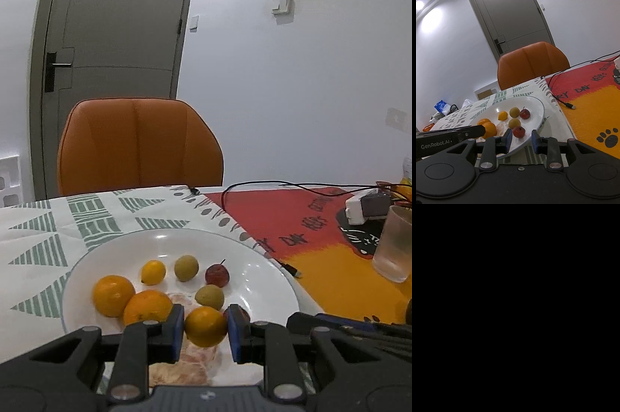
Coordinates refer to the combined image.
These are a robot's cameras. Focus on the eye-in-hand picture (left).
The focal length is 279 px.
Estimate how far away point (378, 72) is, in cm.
55.3
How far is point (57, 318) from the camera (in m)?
0.222
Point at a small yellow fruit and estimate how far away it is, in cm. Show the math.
Pixel: (153, 271)
Opposite edges: (140, 272), (166, 272)
Apparent span = 166 - 140 = 26 px
True span ≈ 2.6 cm
Distance = focal length · true span / apparent span = 279 · 2.6 / 26 = 27.9 cm
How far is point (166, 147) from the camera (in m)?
0.748
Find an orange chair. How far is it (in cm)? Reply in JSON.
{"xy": [139, 144], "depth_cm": 71.8}
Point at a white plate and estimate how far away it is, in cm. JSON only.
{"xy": [258, 271], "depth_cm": 28.3}
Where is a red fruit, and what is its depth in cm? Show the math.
Pixel: (217, 275)
Opposite edges: (205, 272), (229, 278)
Apparent span = √((229 - 205)² + (278 - 272)²) = 25 px
True span ≈ 2.5 cm
Distance = focal length · true span / apparent span = 279 · 2.5 / 25 = 27.9 cm
